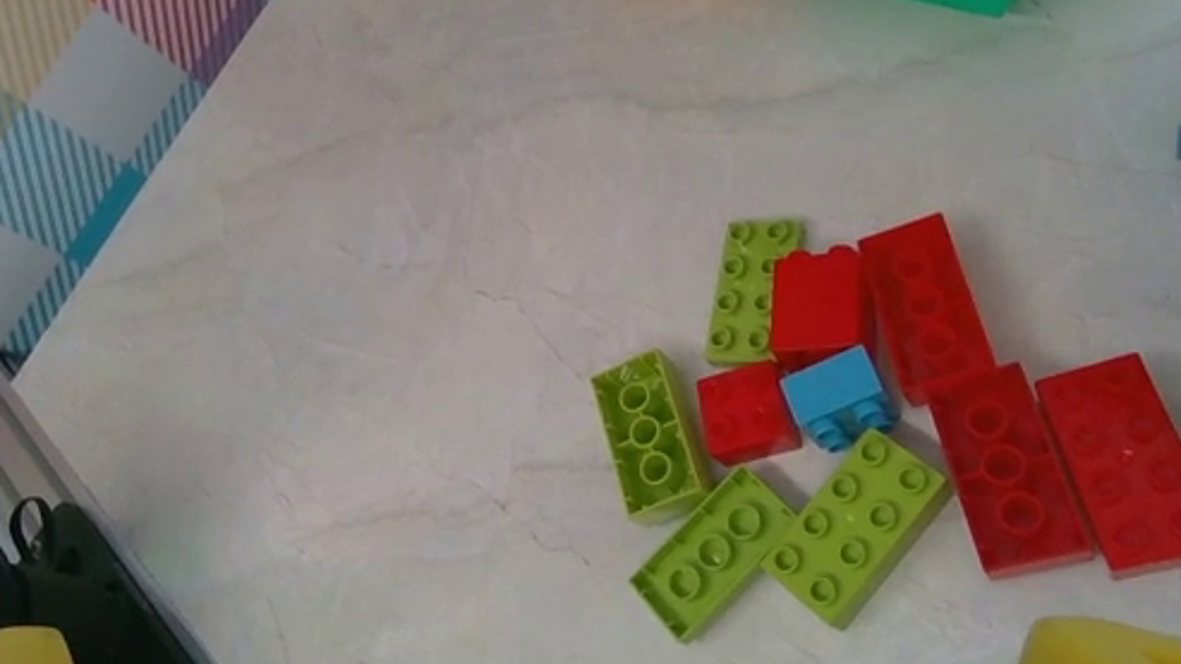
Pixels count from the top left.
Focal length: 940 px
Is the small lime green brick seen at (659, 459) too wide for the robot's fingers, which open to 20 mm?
Yes
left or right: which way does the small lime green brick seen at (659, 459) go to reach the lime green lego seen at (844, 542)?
Right
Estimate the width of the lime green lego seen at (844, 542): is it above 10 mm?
Yes
